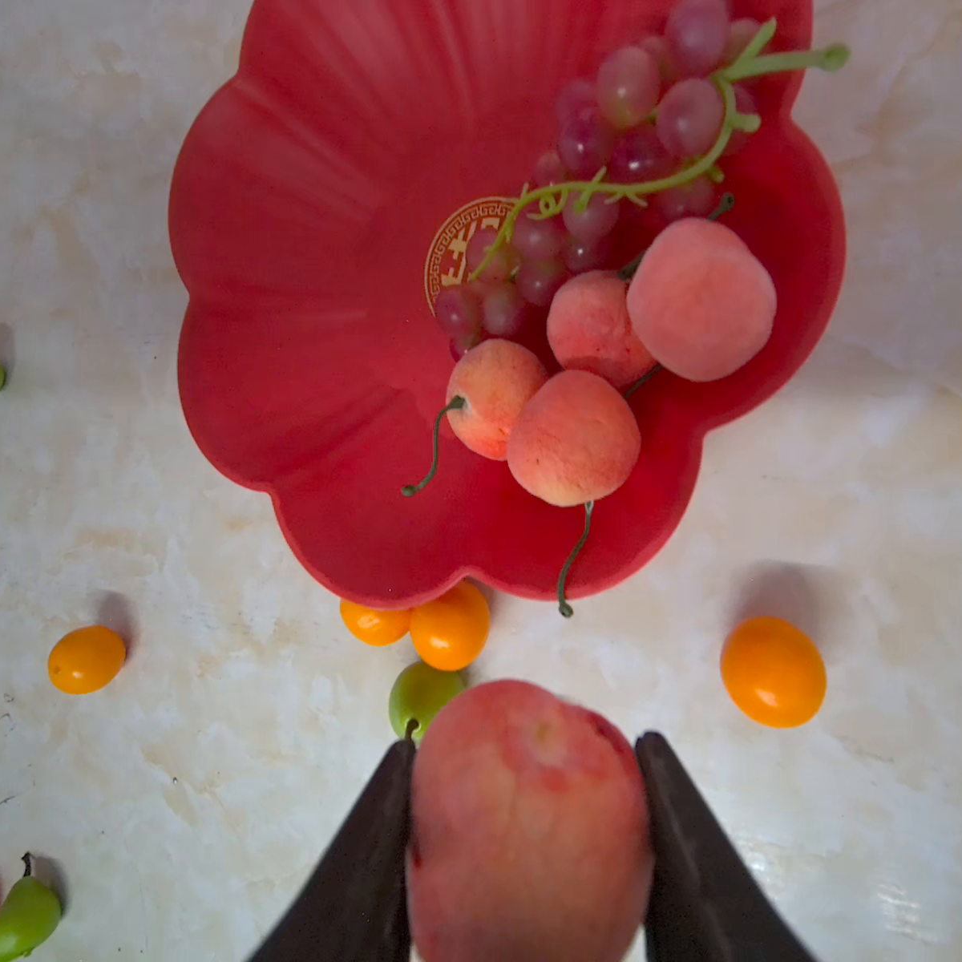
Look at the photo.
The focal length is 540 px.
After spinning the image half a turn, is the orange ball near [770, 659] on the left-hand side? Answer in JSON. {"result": "yes"}
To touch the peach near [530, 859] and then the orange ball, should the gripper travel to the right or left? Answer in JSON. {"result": "right"}
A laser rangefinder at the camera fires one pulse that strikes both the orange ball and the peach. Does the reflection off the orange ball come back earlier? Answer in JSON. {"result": "no"}
